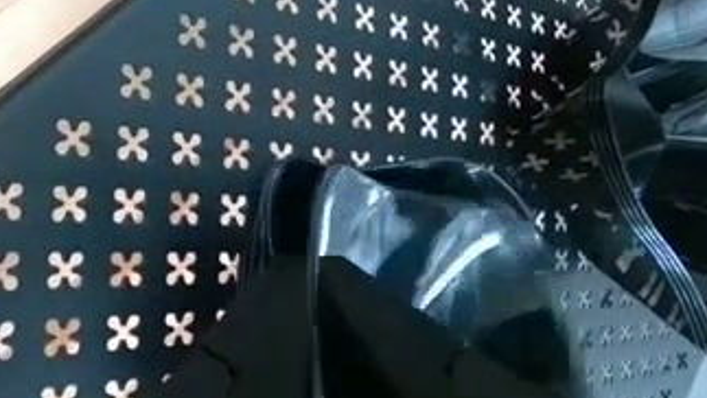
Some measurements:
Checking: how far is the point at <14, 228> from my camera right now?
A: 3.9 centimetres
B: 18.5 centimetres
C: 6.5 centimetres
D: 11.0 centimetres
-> D
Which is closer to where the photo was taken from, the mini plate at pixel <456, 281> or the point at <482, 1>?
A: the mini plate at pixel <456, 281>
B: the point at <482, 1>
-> A
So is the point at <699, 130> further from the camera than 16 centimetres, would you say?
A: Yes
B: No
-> A
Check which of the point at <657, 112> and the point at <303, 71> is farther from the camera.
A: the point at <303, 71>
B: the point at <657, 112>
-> B
